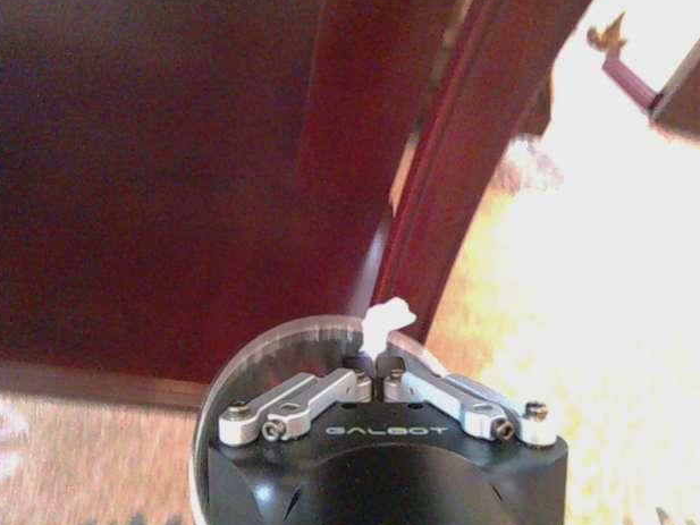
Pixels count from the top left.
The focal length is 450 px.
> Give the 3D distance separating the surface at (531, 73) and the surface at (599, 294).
~29.5 in
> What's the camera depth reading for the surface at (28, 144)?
~26.5 in
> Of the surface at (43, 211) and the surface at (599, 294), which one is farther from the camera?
the surface at (599, 294)
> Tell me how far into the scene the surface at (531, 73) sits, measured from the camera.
~12.5 in
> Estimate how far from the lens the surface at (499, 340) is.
~30.8 in
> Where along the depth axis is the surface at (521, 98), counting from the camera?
~13.2 in
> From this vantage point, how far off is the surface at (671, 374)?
~31.9 in
